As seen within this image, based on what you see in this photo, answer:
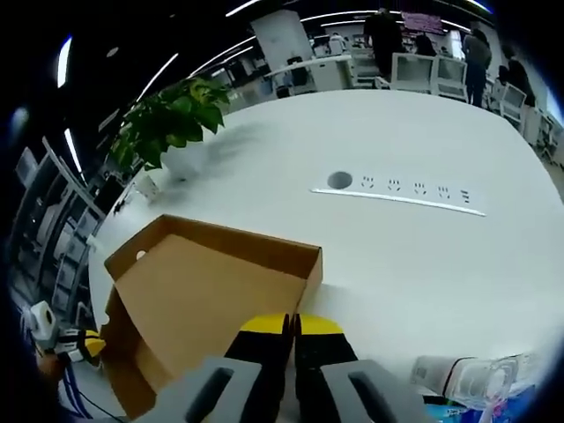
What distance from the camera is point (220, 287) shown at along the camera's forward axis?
183 millimetres

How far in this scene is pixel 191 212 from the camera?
1.263 ft

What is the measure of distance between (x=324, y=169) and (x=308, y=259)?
212 mm

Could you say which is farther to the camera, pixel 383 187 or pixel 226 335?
pixel 383 187

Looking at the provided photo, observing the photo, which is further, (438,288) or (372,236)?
(372,236)

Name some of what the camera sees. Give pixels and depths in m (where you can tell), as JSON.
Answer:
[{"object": "socket strip", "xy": [397, 189], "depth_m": 0.247}, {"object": "shoe box", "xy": [203, 300], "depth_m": 0.170}, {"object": "clear plastic packet", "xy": [476, 378]}]

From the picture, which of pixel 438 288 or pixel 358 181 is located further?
pixel 358 181

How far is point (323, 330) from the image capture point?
0.274ft

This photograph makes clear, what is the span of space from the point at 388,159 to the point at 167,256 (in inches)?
15.93

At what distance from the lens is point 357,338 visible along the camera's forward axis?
157 millimetres

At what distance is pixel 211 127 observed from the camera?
435 mm

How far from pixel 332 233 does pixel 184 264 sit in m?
0.204

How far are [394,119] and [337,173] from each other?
0.270 meters

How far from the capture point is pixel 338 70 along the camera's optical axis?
6.408 ft

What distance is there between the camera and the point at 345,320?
173 millimetres

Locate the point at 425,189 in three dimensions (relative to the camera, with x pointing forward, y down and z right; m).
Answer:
(0.229, -0.056, 0.207)

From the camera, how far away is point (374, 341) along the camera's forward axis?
5.86 inches

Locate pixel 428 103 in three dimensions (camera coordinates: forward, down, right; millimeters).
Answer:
(393, -414, 465)
